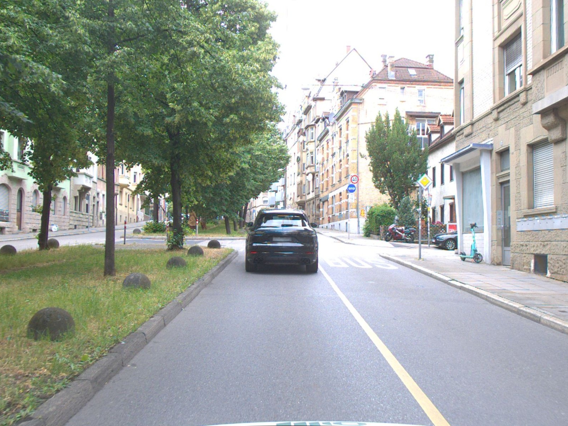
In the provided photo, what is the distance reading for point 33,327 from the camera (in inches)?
238

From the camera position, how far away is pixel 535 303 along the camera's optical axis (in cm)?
997

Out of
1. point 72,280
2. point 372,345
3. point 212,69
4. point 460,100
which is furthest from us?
point 460,100

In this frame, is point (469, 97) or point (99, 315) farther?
point (469, 97)

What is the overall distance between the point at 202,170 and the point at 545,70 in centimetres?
1045

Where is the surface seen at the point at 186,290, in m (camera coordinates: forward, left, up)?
(10.37, 1.76, -1.32)

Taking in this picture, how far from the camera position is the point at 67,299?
8.48 meters

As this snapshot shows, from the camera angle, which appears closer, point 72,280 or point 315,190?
point 72,280

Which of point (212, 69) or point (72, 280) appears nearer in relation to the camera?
point (72, 280)

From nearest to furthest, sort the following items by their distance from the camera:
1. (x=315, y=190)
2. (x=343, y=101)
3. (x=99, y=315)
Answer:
(x=99, y=315) < (x=343, y=101) < (x=315, y=190)

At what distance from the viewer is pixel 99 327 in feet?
22.6

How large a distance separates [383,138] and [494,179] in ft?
82.5

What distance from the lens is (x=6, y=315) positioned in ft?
22.6

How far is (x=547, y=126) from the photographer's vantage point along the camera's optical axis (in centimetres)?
1392

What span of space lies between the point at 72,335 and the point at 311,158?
72642 millimetres

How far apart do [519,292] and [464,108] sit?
1141cm

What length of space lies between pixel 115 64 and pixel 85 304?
5003mm

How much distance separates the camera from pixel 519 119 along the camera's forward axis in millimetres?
16153

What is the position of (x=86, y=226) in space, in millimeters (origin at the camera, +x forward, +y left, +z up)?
(55000, 18901, -1249)

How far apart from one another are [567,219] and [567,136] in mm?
1857

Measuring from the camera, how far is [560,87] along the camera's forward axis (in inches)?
501

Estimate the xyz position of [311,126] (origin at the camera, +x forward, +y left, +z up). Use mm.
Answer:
(77556, -3771, 11132)

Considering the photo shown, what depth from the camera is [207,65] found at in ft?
39.9
